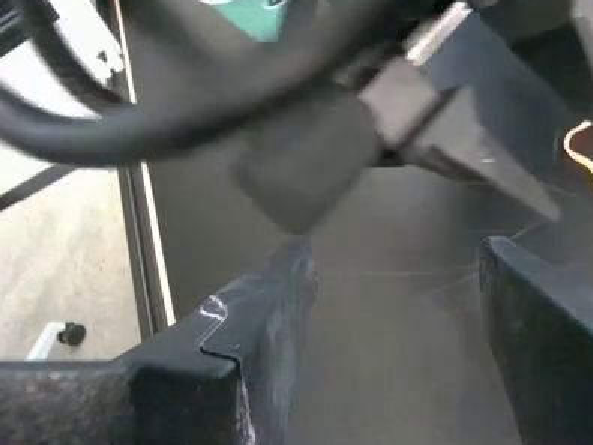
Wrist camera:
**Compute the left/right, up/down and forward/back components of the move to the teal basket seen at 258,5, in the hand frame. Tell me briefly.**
Head 7.4 centimetres to the left, 5.0 centimetres up and 22.6 centimetres forward.

